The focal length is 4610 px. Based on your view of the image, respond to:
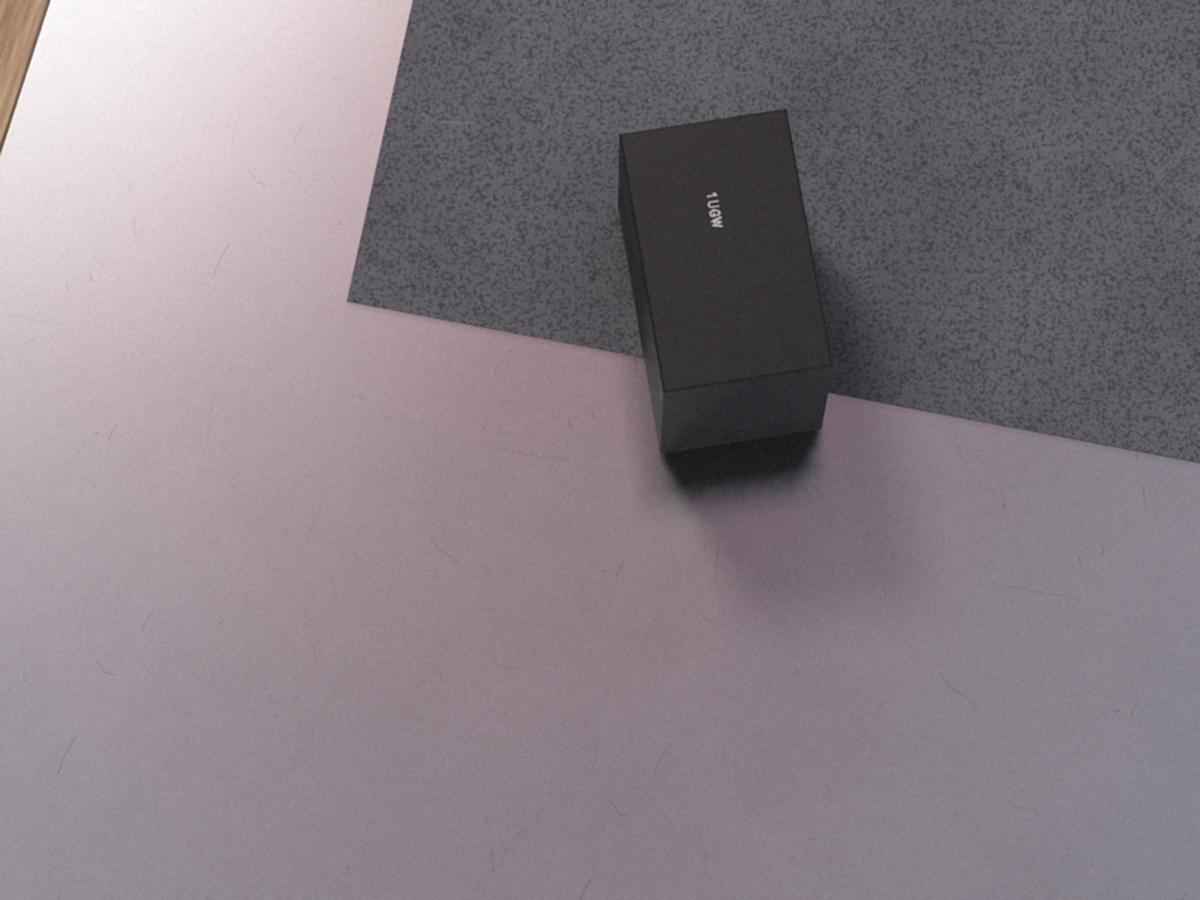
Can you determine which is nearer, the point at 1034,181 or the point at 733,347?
the point at 733,347

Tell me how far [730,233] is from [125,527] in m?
0.25

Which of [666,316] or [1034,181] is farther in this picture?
[1034,181]

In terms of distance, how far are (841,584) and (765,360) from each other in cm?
11.1

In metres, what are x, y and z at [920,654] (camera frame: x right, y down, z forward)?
(0.117, 0.075, 1.683)

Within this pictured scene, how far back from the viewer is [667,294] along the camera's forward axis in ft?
5.33

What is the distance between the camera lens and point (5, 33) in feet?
8.15

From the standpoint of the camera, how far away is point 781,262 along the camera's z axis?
162.9 cm

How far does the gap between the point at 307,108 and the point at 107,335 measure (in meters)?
0.12

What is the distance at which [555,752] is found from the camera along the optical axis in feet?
5.49

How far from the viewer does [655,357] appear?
1.63 metres

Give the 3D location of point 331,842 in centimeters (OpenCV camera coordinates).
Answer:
(-9.7, 14.2, 166.6)

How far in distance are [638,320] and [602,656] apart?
12.6cm

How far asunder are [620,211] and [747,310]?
0.11 meters

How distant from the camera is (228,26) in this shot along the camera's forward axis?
174.4 cm

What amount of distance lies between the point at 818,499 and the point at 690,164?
14.2 cm

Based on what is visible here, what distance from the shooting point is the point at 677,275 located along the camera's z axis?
1.63 meters

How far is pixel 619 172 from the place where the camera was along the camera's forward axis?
5.503 ft

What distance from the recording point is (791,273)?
5.340 ft

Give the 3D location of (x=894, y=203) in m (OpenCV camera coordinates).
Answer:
(0.110, -0.092, 1.725)
